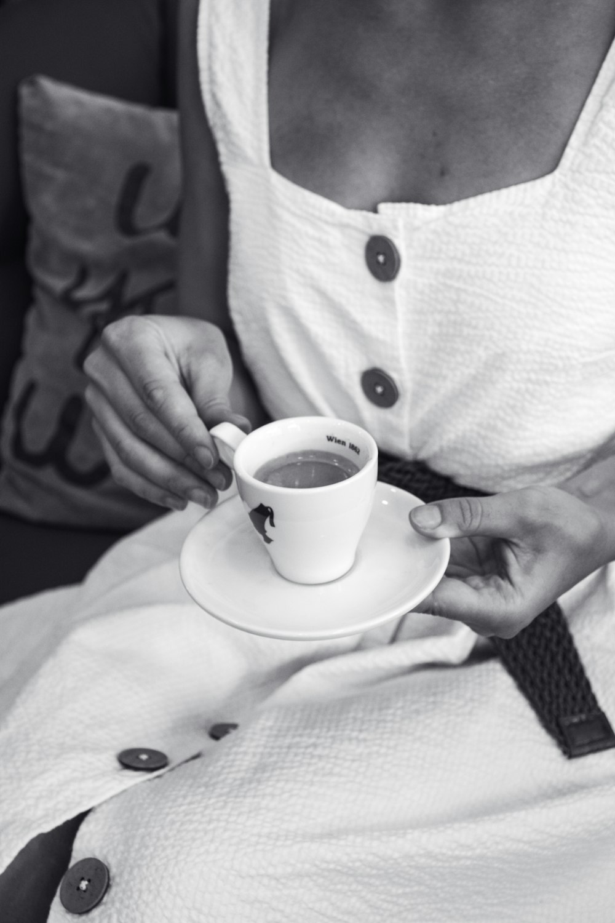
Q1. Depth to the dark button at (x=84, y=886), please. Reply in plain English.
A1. 59.3 cm or so.

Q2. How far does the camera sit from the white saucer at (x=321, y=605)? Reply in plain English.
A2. Around 59.1 cm.

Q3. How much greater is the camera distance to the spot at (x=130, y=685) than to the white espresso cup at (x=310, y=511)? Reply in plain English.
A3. That's about 11.4 cm.

